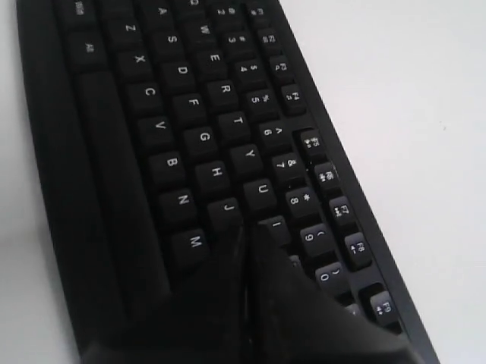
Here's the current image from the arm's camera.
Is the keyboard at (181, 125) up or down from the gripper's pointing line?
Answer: up
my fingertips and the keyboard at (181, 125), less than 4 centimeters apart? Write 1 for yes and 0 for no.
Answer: 0
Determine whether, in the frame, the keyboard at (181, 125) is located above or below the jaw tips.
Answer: above
